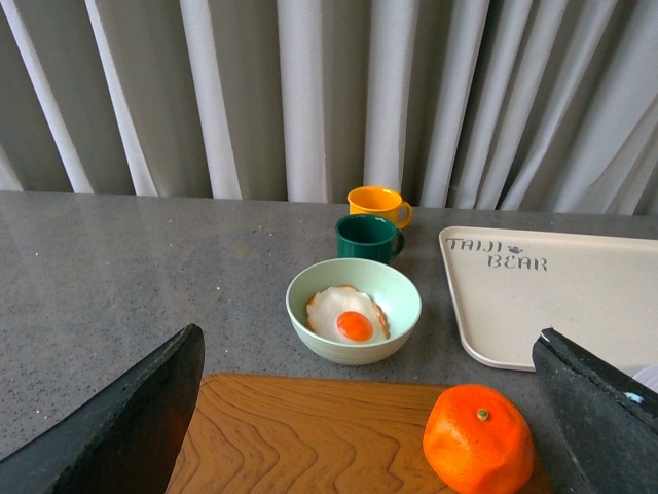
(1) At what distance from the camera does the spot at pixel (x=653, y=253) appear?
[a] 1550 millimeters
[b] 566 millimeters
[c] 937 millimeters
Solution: [b]
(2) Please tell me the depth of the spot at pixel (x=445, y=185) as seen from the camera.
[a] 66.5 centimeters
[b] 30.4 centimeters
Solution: [a]
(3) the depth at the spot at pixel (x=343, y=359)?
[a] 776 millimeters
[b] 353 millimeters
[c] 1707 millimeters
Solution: [b]
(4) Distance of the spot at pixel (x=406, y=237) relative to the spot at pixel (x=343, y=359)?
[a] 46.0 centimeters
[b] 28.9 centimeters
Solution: [b]
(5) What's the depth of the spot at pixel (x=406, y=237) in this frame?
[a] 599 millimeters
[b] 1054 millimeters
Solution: [a]
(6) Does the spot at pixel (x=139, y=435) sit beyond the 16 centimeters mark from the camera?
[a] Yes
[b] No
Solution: [b]
